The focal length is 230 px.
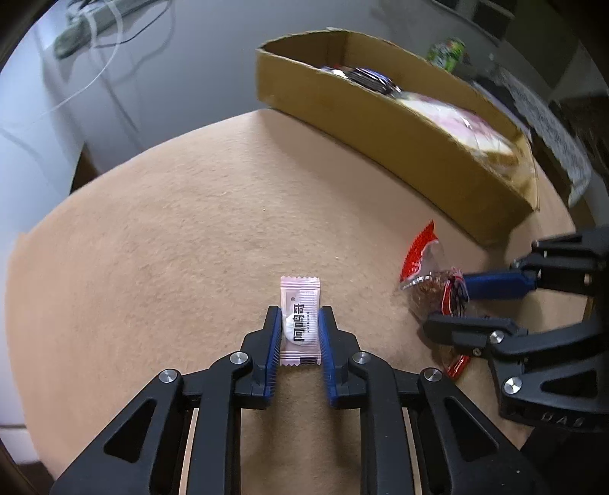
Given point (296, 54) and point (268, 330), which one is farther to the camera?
point (296, 54)

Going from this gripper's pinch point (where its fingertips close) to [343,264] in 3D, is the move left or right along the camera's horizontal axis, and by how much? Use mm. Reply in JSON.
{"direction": "right", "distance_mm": 26}

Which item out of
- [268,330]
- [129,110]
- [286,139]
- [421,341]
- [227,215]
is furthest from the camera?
[129,110]

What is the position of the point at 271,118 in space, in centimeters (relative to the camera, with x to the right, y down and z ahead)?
(-2.7, -12.3, 18.9)

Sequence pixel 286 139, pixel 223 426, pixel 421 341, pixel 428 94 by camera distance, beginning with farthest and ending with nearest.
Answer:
pixel 428 94 > pixel 286 139 > pixel 421 341 > pixel 223 426

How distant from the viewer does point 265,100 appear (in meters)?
0.189

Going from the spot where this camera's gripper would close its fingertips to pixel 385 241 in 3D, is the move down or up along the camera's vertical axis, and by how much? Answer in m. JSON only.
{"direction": "up", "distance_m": 0.042}

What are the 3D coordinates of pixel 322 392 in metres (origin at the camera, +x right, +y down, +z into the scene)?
(0.012, 0.076, 0.111)

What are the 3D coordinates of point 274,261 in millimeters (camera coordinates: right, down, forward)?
(-15, 5, 137)

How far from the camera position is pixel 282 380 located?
0.112 m

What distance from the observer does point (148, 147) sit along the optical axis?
51.0 cm

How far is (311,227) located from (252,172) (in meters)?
0.061

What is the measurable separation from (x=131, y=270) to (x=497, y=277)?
223mm

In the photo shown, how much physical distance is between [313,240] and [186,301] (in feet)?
0.280

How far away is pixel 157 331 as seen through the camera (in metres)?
0.115

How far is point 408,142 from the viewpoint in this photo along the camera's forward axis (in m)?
0.130

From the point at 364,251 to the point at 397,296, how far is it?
0.119 ft

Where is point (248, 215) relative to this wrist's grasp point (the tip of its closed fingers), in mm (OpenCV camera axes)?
(-34, -59, 18)

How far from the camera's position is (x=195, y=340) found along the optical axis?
116mm

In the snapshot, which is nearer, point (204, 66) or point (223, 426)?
point (223, 426)

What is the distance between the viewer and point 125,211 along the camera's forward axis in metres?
0.143

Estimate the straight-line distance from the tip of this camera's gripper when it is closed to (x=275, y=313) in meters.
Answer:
0.023

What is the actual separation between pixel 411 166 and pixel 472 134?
5.5cm

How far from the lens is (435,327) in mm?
97

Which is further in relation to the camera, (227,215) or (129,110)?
(129,110)

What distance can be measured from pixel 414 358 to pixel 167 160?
23.4 cm

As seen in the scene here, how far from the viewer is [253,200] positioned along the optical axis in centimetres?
15.2
